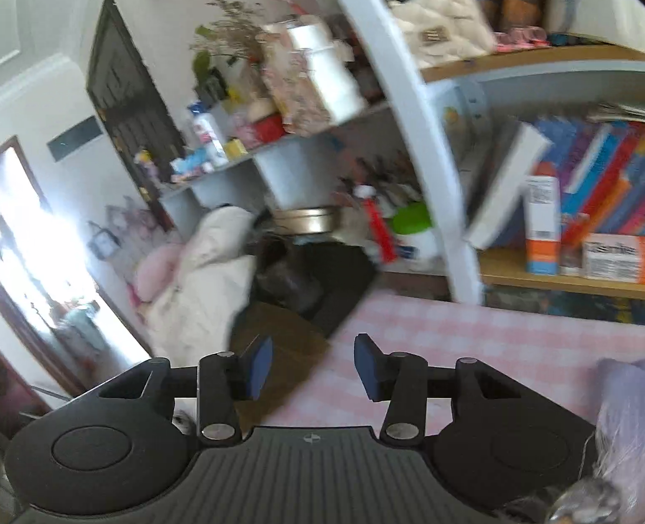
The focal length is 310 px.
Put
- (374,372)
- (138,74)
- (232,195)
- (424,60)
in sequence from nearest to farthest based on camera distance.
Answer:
(374,372)
(424,60)
(232,195)
(138,74)

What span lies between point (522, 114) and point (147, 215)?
2348 mm

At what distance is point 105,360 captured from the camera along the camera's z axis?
212.2cm

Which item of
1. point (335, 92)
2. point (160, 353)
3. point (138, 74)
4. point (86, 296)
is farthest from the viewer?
point (86, 296)

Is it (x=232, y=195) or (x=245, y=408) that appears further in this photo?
(x=232, y=195)

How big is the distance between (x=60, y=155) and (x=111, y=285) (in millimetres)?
1116

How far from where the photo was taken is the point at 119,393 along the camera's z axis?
0.065 m

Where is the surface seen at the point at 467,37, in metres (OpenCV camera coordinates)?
(0.163, -0.246, 0.250)

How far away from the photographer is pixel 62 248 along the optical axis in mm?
1834

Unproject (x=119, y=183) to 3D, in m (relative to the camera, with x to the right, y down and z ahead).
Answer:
(-1.541, -0.605, 1.969)

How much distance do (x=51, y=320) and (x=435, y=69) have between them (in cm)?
292.7

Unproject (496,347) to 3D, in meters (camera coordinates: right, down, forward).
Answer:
(0.224, 0.109, 0.347)

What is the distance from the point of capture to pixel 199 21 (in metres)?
0.706

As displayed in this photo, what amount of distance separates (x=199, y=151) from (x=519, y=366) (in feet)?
3.051

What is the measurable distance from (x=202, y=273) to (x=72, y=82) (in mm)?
2375

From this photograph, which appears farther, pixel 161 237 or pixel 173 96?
pixel 161 237

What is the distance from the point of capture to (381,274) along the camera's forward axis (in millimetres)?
589

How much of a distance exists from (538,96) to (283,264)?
551 mm

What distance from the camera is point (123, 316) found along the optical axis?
7.013ft

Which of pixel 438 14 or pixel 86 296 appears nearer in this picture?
pixel 438 14

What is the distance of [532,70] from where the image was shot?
0.295 metres

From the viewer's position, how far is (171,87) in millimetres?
1019

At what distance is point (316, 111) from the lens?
421 mm
